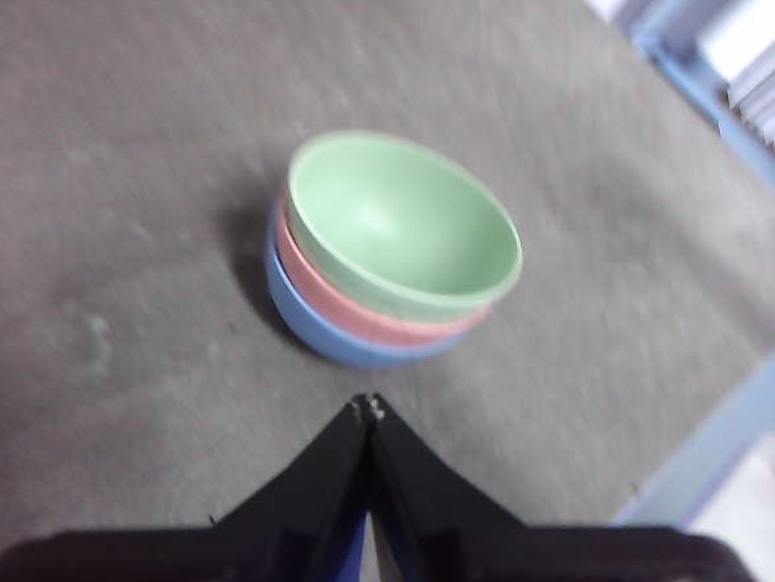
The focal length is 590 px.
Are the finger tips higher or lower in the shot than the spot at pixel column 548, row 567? Higher
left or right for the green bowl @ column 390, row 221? Right
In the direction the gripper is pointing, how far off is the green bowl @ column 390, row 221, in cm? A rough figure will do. Approx. 34 cm
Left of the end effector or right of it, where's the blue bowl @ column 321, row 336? Left
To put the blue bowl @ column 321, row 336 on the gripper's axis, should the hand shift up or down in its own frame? Down
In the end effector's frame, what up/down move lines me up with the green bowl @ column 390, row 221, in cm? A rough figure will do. Down: 3 cm
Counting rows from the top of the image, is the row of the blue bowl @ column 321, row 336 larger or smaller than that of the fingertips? Smaller
